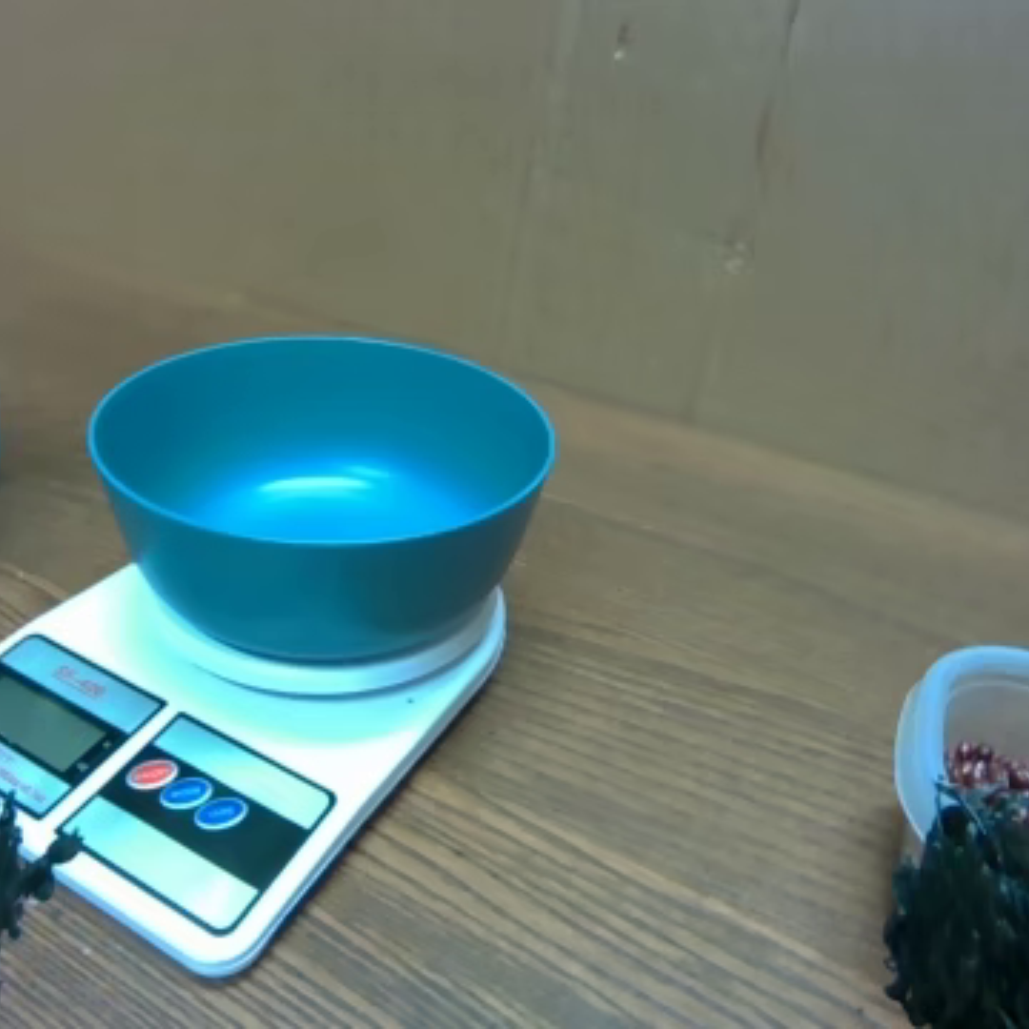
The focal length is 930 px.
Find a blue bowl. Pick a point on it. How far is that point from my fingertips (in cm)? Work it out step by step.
Where the fingertips would meet: pixel (470, 851), depth ~ 9.5 cm
Blue bowl: pixel (324, 467), depth ~ 42.0 cm
Forward = object depth - fingertip depth = 42.0 - 9.5 = 32.5 cm
Right of the fingertips ~ -6.7 cm
Down from the fingertips ~ -5.4 cm
Straight-line distance = sqrt(forward**2 + right**2 + down**2) = sqrt(32.5**2 + (-6.7)**2 + (-5.4)**2) = 33.6 cm
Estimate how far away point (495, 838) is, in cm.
31.3
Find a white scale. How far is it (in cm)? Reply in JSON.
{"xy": [215, 758], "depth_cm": 30.5}
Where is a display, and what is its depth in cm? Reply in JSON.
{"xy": [38, 724], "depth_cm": 31.2}
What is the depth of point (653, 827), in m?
0.325
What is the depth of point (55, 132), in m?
0.806
